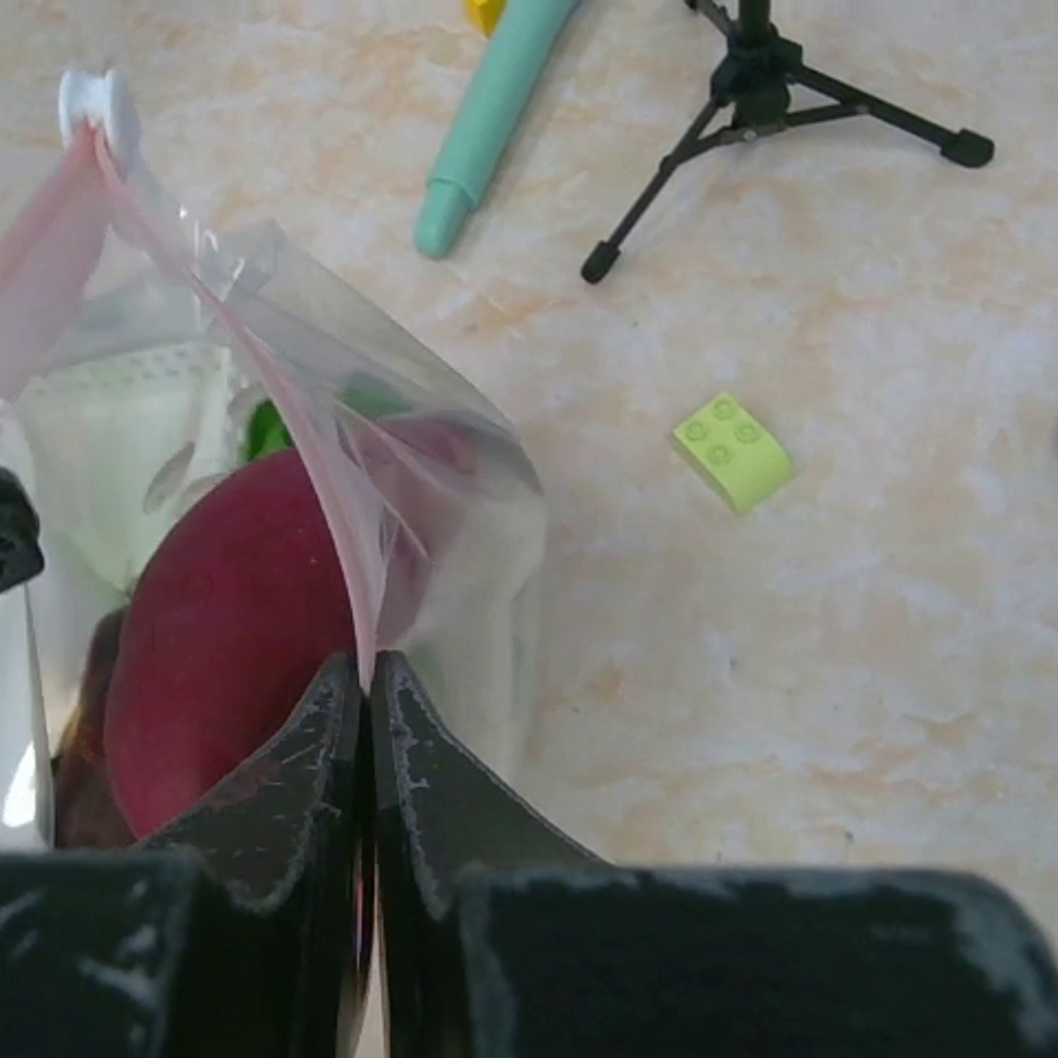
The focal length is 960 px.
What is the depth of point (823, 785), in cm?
40.1
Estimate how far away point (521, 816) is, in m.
0.085
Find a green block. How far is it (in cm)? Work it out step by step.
Pixel: (728, 446)
Edge pixels: (695, 412), (771, 492)
Size in the image = sqrt((771 - 695)**2 + (492 - 412)**2) = 110 px
Real size ~ 5.0 cm
Depth = focal length * real size / size in the image = 960 * 5.0 / 110 = 43.6 cm
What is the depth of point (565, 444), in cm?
48.2
